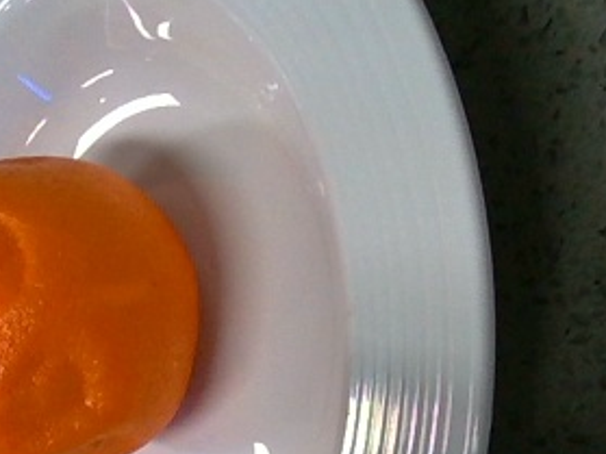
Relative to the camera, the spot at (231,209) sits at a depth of 20 centimetres.
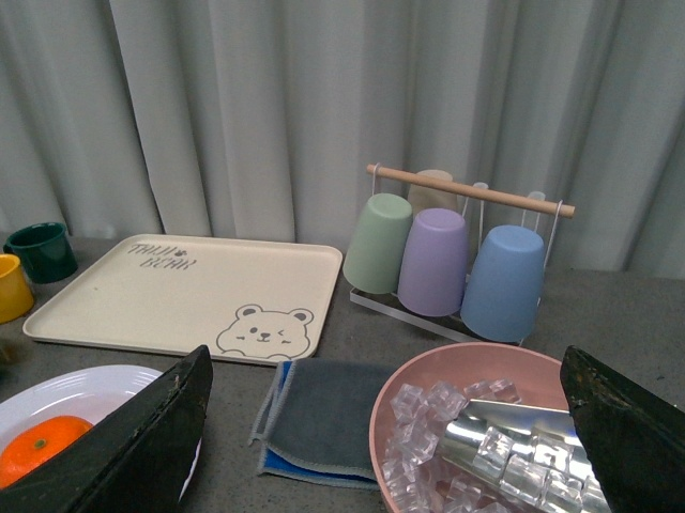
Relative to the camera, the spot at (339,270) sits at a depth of 67 centimetres.
